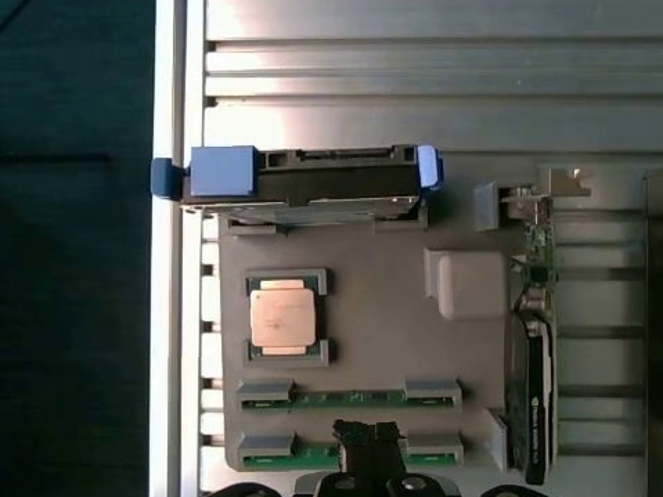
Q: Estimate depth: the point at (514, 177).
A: 37 centimeters.
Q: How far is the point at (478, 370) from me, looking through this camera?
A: 36 centimeters.
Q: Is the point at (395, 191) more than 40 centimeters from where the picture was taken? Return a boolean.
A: False
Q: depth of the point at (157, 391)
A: 39 centimeters.
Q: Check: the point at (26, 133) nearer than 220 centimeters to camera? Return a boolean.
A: True
